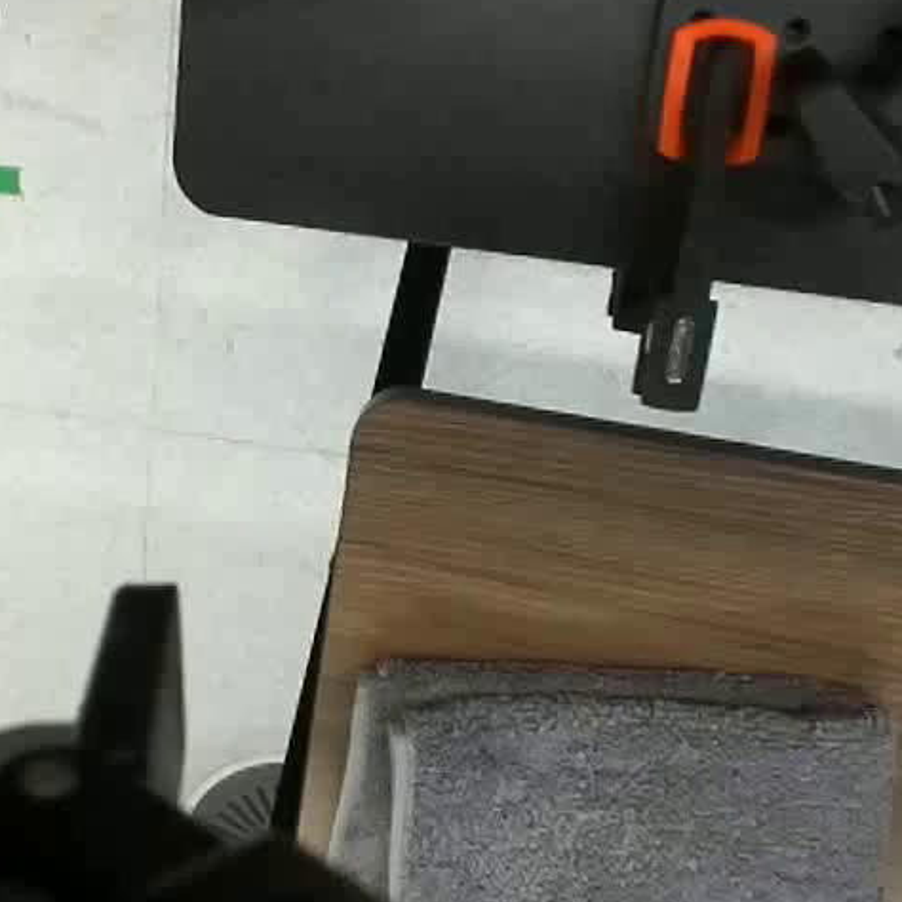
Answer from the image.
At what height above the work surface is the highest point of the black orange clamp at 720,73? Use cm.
~4.9 centimeters.

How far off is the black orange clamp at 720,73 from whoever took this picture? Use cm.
~38.6 centimeters.

